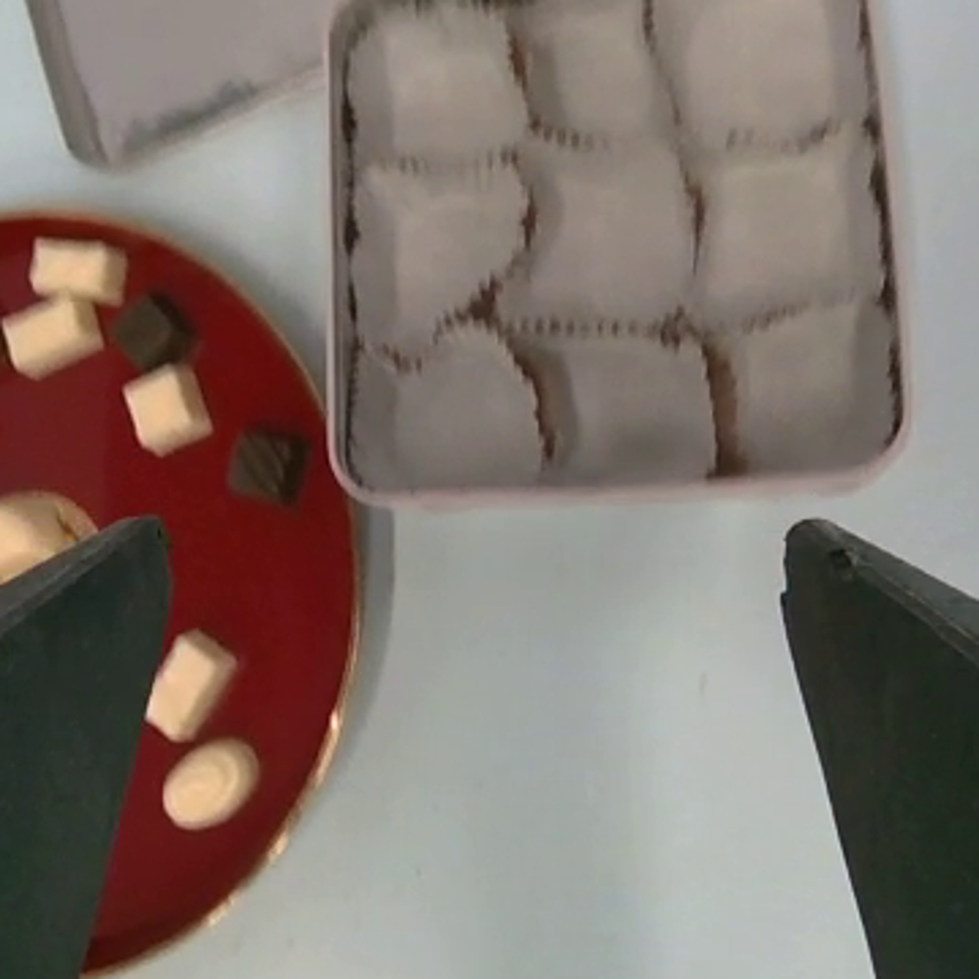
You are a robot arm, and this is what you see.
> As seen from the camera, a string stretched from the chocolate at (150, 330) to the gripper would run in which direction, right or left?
Right.
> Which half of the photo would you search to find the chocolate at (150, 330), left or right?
Left.
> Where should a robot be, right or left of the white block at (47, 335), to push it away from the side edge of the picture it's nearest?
Left.
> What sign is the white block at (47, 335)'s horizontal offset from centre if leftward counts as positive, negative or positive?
Positive.
